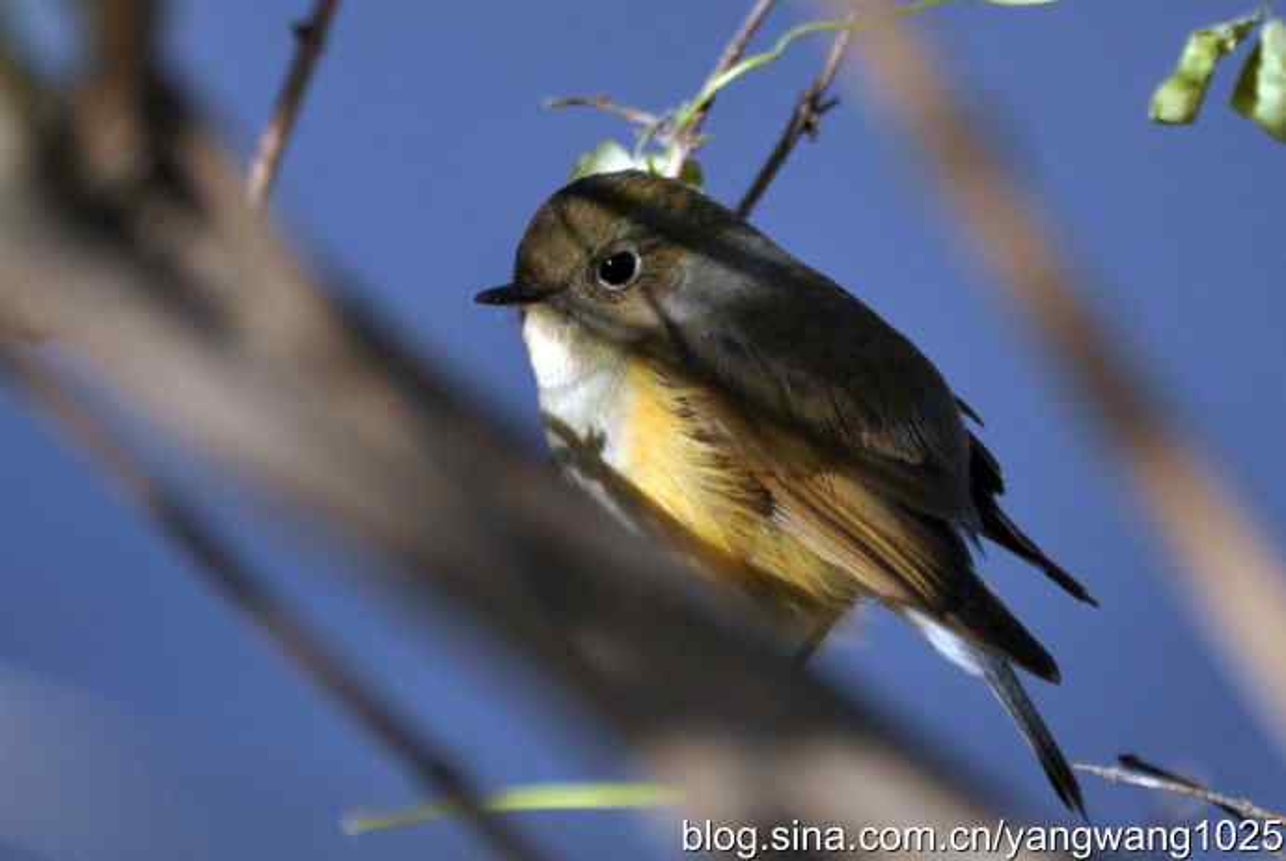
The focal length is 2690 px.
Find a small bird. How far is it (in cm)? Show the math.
Position in the image: (768, 429)
Edges: (533, 217), (1081, 804)
Apparent span = √((1081 − 533)² + (804 − 217)²) = 803 px
Real span ≈ 12.8 cm
Distance from the camera = focal length × real span ÷ apparent span = 2690 × 12.8 ÷ 803 = 42.9 cm
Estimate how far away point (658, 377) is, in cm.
43.0
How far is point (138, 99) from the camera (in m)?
0.21
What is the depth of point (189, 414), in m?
0.20
